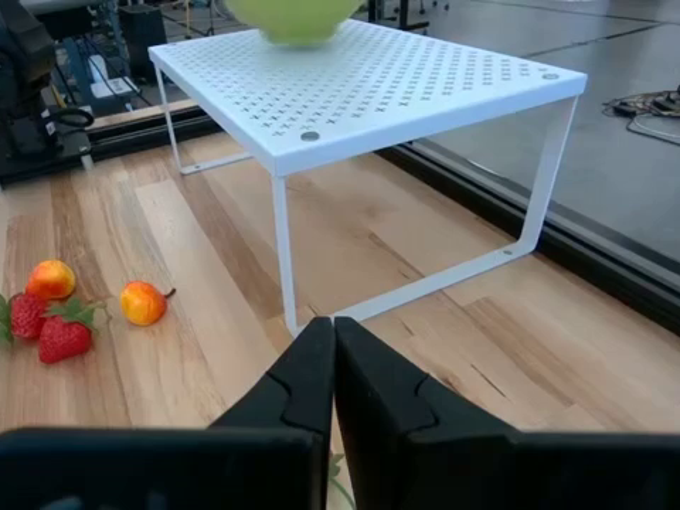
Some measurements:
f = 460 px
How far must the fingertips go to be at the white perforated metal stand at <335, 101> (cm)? 21.0 centimetres.
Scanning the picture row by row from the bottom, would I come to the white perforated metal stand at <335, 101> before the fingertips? No.
